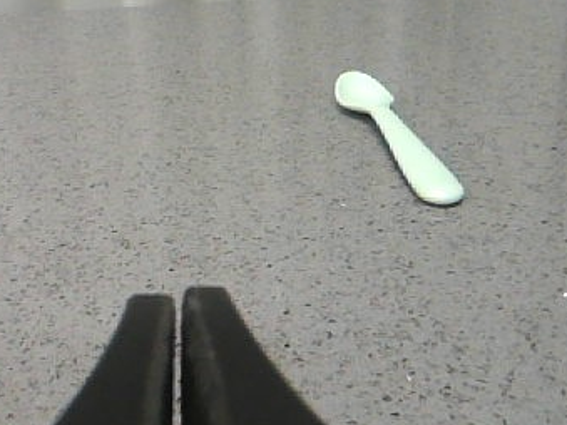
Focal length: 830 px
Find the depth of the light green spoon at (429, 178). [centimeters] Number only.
40.6

